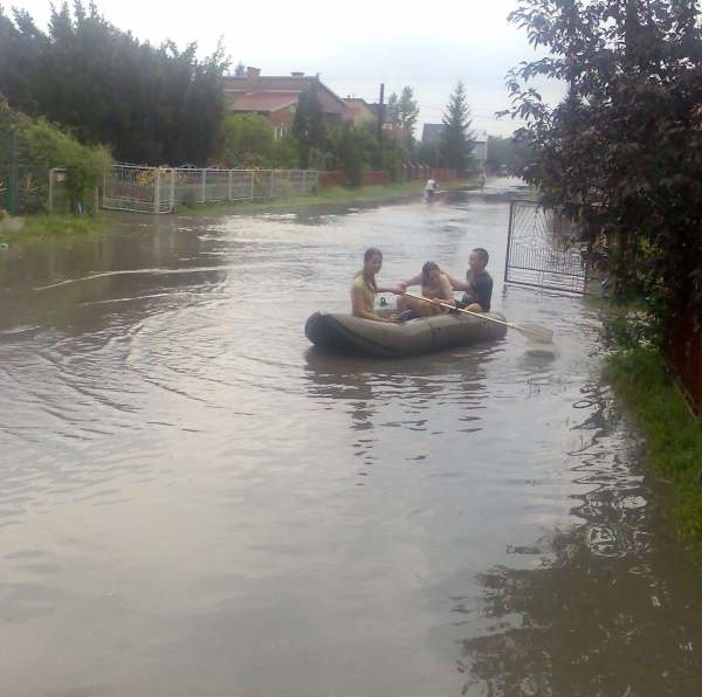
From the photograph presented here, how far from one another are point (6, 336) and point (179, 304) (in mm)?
3451

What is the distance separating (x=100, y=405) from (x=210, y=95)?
32.2m

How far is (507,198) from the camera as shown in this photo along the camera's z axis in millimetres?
58594

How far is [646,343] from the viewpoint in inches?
404

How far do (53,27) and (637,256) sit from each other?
3478cm

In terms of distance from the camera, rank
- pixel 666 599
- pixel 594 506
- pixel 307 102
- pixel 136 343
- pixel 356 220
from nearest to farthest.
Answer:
pixel 666 599
pixel 594 506
pixel 136 343
pixel 356 220
pixel 307 102

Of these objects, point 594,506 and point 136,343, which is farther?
point 136,343

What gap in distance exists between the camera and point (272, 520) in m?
6.40

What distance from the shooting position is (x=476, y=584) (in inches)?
217

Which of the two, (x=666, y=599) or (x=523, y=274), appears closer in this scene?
(x=666, y=599)

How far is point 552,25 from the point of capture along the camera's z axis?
24.8 feet

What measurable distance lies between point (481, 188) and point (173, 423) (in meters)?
69.4

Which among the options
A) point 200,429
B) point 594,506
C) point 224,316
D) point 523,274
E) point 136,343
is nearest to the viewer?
point 594,506

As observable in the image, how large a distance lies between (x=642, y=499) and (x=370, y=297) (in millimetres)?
5315

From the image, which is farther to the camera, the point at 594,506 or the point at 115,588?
the point at 594,506

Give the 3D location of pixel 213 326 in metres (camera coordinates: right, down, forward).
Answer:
(-1.77, -0.28, 13.37)

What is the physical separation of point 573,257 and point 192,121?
24573 mm

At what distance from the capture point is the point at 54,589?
536cm

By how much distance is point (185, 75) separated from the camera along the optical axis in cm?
3878

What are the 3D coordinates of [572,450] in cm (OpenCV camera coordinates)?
(173, 80, 808)

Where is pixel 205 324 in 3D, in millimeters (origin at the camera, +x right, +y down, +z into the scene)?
(-1897, -312, 13523)

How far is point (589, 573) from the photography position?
224 inches

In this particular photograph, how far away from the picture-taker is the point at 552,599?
5.33 meters
